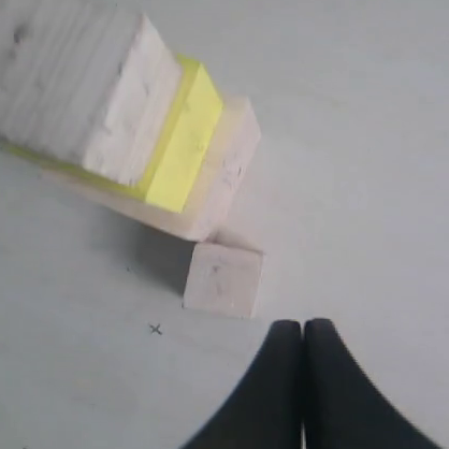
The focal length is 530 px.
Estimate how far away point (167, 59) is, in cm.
18.0
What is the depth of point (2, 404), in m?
0.327
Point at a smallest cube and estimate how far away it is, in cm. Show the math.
Pixel: (222, 286)
Endpoints: (189, 273), (258, 287)
Size in pixels = √((258 - 189)² + (287 - 273)²) = 70 px
Physical size ≈ 3.9 cm
Distance = focal length × physical size / size in pixels = 530 × 3.9 / 70 = 29.5 cm
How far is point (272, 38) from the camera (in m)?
0.345
